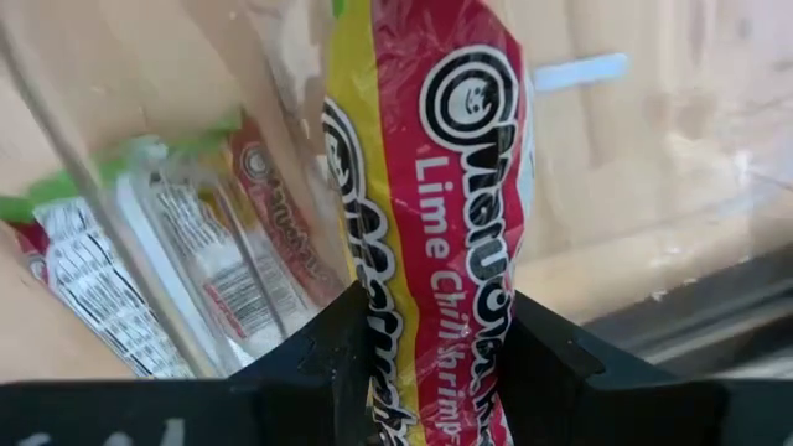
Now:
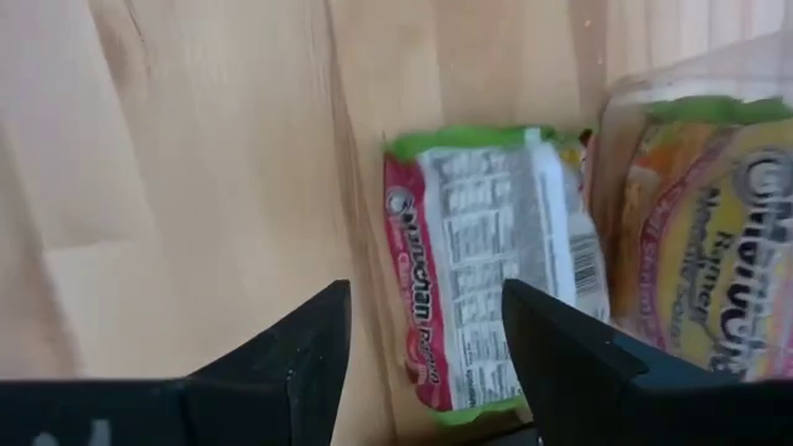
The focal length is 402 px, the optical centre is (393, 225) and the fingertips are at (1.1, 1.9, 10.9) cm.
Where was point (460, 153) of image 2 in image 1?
[54, 209]
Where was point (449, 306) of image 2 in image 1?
[121, 360]
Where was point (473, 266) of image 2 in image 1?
[124, 322]
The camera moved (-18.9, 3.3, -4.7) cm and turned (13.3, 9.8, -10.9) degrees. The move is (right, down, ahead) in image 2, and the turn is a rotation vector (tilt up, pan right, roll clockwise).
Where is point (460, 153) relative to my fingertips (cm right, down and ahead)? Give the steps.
Match in image 1: (54, 209)
Lens distortion: small
Without the rotation = (54, 209) rotated by (-13.3, -9.8, 10.9) degrees = (-82, 225)
Parallax in x = -82 − 460 = -542 px
Pixels from centre = -82 − 393 = -475 px
Depth = (focal length × move right − pixels from centre × move ahead) / parallax = (402 × (-18.9) − (-475) × (-4.7)) / (-542) = (-7597.8 − 2232.5) / (-542) = -9830.3 / (-542) = 18.1 cm
Right of the camera = (x − centre x) × depth / focal length = (460 − 393) × 18.1 / 402 = 3.0 cm
Down from the camera = (y − centre y) × depth / focal length = (153 − 225) × 18.1 / 402 = -3.2 cm
Offset = (right, down, depth) − fingertips = (3.0, -3.2, 18.1) − (1.1, 1.9, 10.9) = (1.9, -5.1, 7.2) cm
Is that point where the fingertips would close? no
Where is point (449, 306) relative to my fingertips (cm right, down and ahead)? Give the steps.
Match in image 1: (121, 360)
Lens distortion: small
Without the rotation = (121, 360) rotated by (-13.3, -9.8, 10.9) degrees = (-72, 428)
Parallax in x = -72 − 449 = -521 px
Pixels from centre = -72 − 393 = -465 px
Depth = (focal length × move right − pixels from centre × move ahead) / parallax = (402 × (-18.9) − (-465) × (-4.7)) / (-521) = (-7597.8 − 2185.5) / (-521) = -9783.3 / (-521) = 18.8 cm
Right of the camera = (x − centre x) × depth / focal length = (449 − 393) × 18.8 / 402 = 2.6 cm
Down from the camera = (y − centre y) × depth / focal length = (306 − 225) × 18.8 / 402 = 3.8 cm
Offset = (right, down, depth) − fingertips = (2.6, 3.8, 18.8) − (1.1, 1.9, 10.9) = (1.5, 1.9, 7.9) cm
Is that point where the fingertips would close? no
